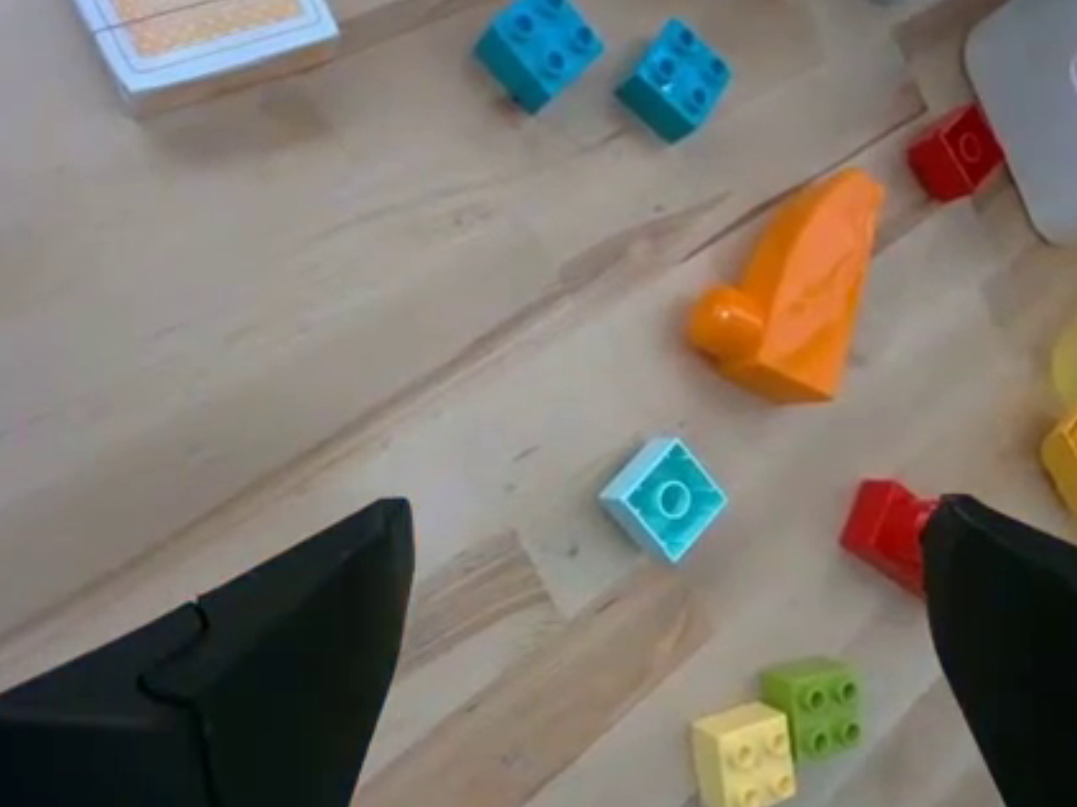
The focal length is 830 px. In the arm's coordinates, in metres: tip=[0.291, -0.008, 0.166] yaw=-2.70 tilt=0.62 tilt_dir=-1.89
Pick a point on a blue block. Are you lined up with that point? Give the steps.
Blue block: pixel (541, 44)
Going straight down, the gripper lands at: (382, 484)
Error right in the image: about 0.048 m
Error up in the image: about 0.153 m
Image right, in the arm's axes = (cos(yaw), sin(yaw)) = (cos(-2.70), sin(-2.70)) = (-0.904, -0.427)
Image up, in the arm's axes = (-sin(yaw), cos(yaw)) = (0.427, -0.904)
Move = error right * image right + error up * image up = 0.048 * (-0.904, -0.427) + 0.153 * (0.427, -0.904) = (0.022, -0.159) m
Target = tip + move = (0.291, -0.008) + (0.022, -0.159) = (0.313, -0.167) m
Distance to move = sqrt(0.022^2 + (-0.159)^2) = 0.161 m
Lined up (within 0.02 m)? 0.161 >= 0.02, so no
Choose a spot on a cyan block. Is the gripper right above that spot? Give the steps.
Cyan block: pixel (670, 92)
Going straight down, the gripper lands at: (382, 484)
Error right in the image: about 0.100 m
Error up in the image: about 0.145 m
Image right, in the arm's axes = (cos(yaw), sin(yaw)) = (cos(-2.70), sin(-2.70)) = (-0.904, -0.427)
Image up, in the arm's axes = (-sin(yaw), cos(yaw)) = (0.427, -0.904)
Move = error right * image right + error up * image up = 0.100 * (-0.904, -0.427) + 0.145 * (0.427, -0.904) = (-0.028, -0.174) m
Target = tip + move = (0.291, -0.008) + (-0.028, -0.174) = (0.263, -0.182) m
Distance to move = sqrt((-0.028)^2 + (-0.174)^2) = 0.176 m
Lined up (within 0.02 m)? 0.176 >= 0.02, so no
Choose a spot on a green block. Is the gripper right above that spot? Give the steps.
Green block: pixel (813, 691)
Going straight down, the gripper lands at: (382, 484)
Error right in the image: about 0.160 m
Error up in the image: about -0.080 m
Image right, in the arm's axes = (cos(yaw), sin(yaw)) = (cos(-2.70), sin(-2.70)) = (-0.904, -0.427)
Image up, in the arm's axes = (-sin(yaw), cos(yaw)) = (0.427, -0.904)
Move = error right * image right + error up * image up = 0.160 * (-0.904, -0.427) + (-0.080) * (0.427, -0.904) = (-0.179, 0.004) m
Target = tip + move = (0.291, -0.008) + (-0.179, 0.004) = (0.112, -0.004) m
Distance to move = sqrt((-0.179)^2 + 0.004^2) = 0.179 m
Lined up (within 0.02 m)? 0.179 >= 0.02, so no
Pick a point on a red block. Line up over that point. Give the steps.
Red block: pixel (953, 156)
Going straight down, the gripper lands at: (382, 484)
Error right in the image: about 0.247 m
Error up in the image: about 0.143 m
Image right, in the arm's axes = (cos(yaw), sin(yaw)) = (cos(-2.70), sin(-2.70)) = (-0.904, -0.427)
Image up, in the arm's axes = (-sin(yaw), cos(yaw)) = (0.427, -0.904)
Move = error right * image right + error up * image up = 0.247 * (-0.904, -0.427) + 0.143 * (0.427, -0.904) = (-0.162, -0.235) m
Target = tip + move = (0.291, -0.008) + (-0.162, -0.235) = (0.129, -0.243) m
Distance to move = sqrt((-0.162)^2 + (-0.235)^2) = 0.285 m
Lined up before moving (within 0.02 m)? 0.285 >= 0.02, so no
